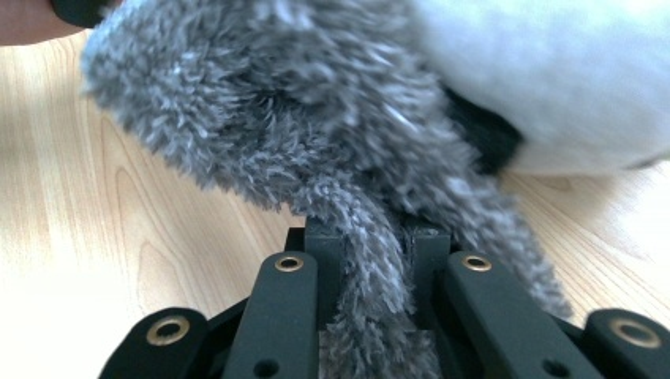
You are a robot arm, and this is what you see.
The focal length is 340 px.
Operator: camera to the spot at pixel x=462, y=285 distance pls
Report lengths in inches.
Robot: 2.6
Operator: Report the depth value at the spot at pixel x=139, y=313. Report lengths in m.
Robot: 0.172
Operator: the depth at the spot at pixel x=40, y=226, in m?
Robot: 0.200
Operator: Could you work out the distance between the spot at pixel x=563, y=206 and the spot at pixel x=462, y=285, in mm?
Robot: 162
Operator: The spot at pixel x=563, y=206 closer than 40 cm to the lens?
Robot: yes
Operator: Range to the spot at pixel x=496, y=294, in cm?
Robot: 6.2
